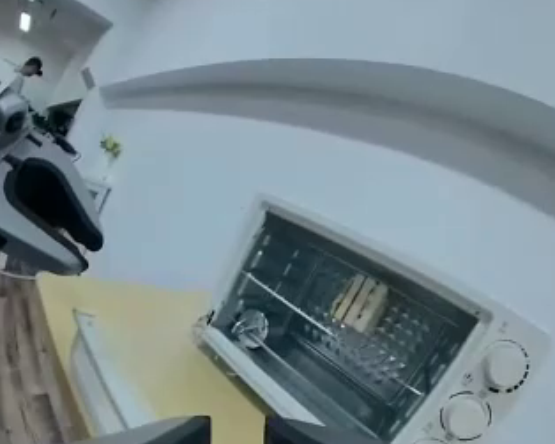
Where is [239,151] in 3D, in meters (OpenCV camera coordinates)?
(-0.145, -0.283, 1.074)

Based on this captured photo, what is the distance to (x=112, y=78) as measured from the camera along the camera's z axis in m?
2.053

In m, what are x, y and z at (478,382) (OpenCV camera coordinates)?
(0.208, 0.145, 0.208)

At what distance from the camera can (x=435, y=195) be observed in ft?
2.157

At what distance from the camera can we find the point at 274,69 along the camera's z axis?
0.959 metres

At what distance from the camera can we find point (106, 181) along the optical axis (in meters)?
1.707

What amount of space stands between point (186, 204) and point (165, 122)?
2.177 feet

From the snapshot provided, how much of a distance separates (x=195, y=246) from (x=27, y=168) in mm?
904

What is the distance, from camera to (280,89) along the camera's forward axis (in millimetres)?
1071

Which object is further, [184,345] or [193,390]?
[184,345]

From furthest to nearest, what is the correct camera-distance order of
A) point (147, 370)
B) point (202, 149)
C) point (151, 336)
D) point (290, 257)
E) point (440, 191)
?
1. point (202, 149)
2. point (440, 191)
3. point (290, 257)
4. point (151, 336)
5. point (147, 370)

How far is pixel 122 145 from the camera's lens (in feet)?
5.823

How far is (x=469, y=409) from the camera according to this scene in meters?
0.197

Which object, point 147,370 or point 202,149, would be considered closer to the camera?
point 147,370

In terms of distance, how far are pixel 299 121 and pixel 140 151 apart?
1.112m

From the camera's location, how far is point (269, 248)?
458 millimetres

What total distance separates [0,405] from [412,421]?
1243 millimetres

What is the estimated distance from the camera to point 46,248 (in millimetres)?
152

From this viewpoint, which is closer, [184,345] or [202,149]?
[184,345]

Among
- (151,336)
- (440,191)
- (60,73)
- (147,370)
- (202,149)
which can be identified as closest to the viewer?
(147,370)

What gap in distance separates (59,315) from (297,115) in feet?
3.072

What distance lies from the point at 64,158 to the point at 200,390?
300 mm

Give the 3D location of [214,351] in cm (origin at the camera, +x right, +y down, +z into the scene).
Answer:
(-9.6, 19.8, 37.2)
